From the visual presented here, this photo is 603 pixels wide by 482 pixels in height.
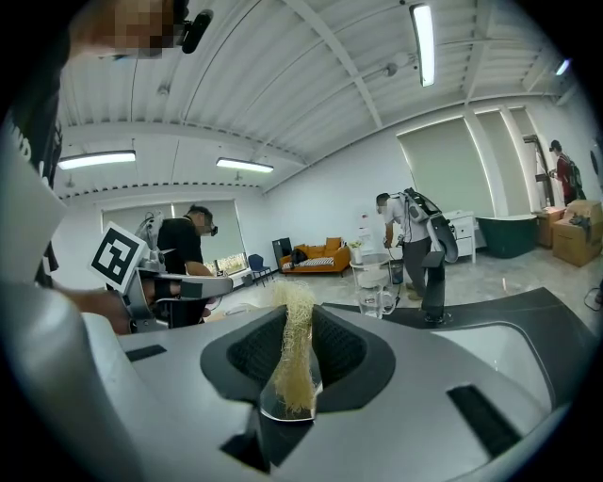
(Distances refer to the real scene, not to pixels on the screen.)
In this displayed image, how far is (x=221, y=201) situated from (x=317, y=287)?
3319 mm

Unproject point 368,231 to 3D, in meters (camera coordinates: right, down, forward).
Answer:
(1.291, -0.130, 2.532)

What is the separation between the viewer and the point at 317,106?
1.690 metres

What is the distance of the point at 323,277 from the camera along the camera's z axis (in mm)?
2953

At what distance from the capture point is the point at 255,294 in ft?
9.513

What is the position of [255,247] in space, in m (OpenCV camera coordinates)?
(-1.329, 0.272, 4.130)

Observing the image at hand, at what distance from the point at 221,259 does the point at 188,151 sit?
2636mm

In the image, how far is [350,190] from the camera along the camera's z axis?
9.430ft

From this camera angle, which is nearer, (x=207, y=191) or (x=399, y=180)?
(x=399, y=180)

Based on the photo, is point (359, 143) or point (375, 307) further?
point (359, 143)

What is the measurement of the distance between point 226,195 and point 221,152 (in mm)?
1624

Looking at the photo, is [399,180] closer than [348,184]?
Yes

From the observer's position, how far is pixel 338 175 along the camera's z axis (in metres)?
2.969

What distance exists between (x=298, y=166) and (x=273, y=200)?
136.3 centimetres

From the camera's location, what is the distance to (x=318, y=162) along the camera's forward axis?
321.0cm

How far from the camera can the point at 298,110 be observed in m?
1.709

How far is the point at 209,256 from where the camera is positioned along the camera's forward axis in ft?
10.695

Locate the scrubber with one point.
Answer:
[290,362]
